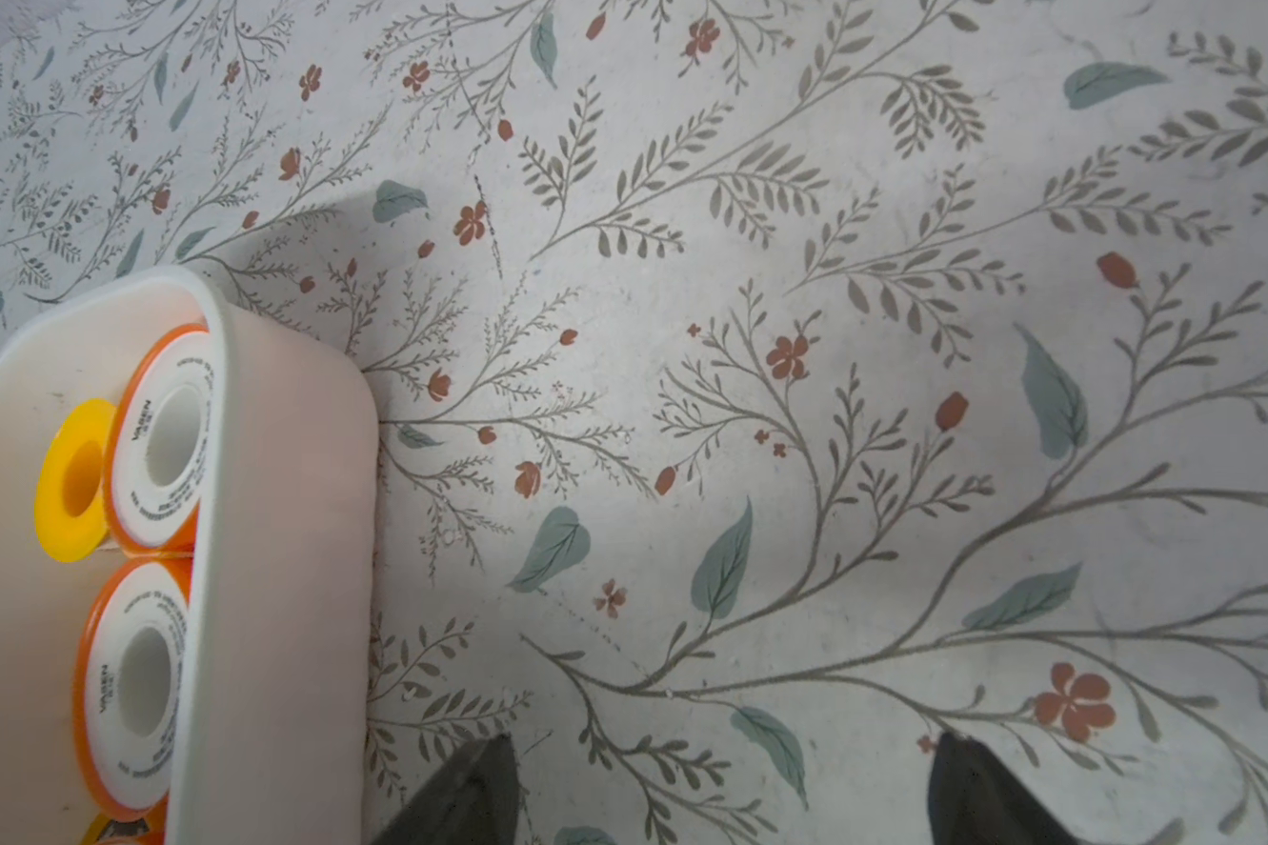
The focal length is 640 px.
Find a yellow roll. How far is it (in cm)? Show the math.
Position in the image: (70, 506)
Endpoints: (68, 562), (78, 406)
Size in the image = √((78 - 68)² + (562 - 406)²) = 156 px
True size ≈ 5.8 cm
Depth = focal length × true size / size in the image = 640 × 5.8 / 156 = 23.8 cm
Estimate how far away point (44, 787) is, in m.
0.246
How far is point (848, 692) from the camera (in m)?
0.167
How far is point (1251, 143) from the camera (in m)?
0.154
